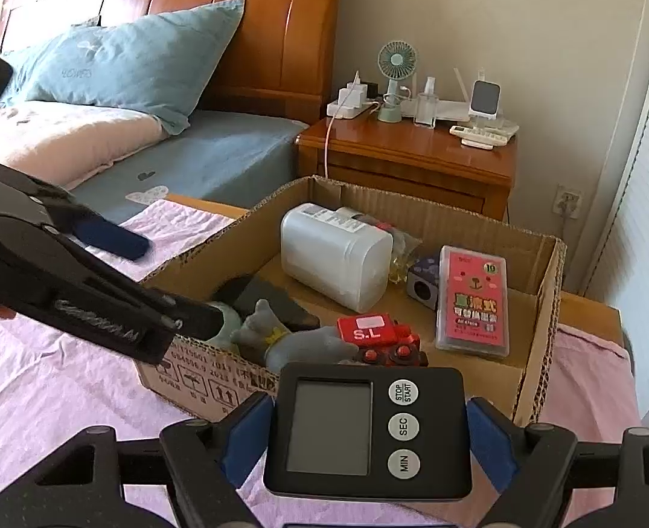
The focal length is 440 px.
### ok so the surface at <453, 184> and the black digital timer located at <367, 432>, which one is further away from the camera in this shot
the surface at <453, 184>

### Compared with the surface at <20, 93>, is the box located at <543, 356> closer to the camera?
yes

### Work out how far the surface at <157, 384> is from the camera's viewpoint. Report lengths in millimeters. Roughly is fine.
roughly 280 millimetres

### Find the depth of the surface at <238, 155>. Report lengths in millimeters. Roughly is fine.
roughly 896 millimetres

